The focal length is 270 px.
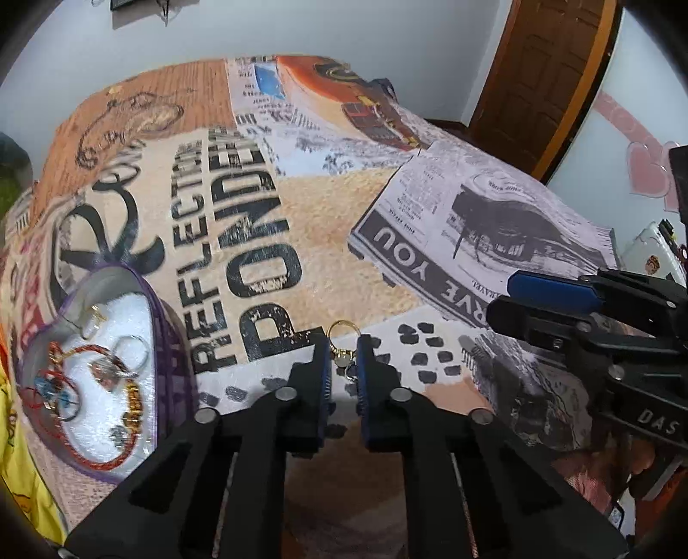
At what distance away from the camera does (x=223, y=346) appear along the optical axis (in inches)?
4.49

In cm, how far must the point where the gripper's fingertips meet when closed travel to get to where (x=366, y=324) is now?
1.9

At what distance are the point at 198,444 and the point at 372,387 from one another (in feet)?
0.195

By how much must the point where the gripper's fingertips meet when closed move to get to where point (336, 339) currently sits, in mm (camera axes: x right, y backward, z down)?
(-4, -3, -3)

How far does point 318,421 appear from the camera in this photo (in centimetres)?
7.2

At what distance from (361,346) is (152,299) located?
93 mm

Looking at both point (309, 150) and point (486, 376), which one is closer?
point (486, 376)

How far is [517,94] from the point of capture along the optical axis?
3.883 ft

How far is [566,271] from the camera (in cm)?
15.0

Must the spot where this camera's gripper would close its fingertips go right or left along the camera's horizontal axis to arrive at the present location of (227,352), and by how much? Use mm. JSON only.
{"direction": "left", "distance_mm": 56}

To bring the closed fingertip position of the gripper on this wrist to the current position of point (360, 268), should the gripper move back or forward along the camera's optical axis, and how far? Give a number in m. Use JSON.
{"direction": "forward", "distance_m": 0.025}

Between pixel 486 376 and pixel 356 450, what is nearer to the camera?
pixel 356 450

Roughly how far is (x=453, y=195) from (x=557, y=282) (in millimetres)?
127

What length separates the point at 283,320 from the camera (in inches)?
5.06

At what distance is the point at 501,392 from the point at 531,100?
1938 millimetres

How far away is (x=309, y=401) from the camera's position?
0.079m

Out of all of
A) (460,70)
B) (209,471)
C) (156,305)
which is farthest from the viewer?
(460,70)

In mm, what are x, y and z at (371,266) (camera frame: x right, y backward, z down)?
(16, -159, -7)

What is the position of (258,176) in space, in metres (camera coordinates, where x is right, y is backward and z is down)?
(-0.059, -0.163, -0.068)

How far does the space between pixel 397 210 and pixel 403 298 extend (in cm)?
6.5

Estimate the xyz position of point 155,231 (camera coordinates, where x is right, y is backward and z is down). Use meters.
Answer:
(-0.117, -0.130, -0.028)

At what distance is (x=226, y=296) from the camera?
0.127m

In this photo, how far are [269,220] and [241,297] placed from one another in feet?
0.160

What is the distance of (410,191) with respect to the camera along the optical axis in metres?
0.193

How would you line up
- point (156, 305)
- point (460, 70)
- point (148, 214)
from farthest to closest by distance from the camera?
point (460, 70) > point (148, 214) > point (156, 305)

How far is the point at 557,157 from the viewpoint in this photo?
744mm

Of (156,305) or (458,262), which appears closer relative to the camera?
(156,305)
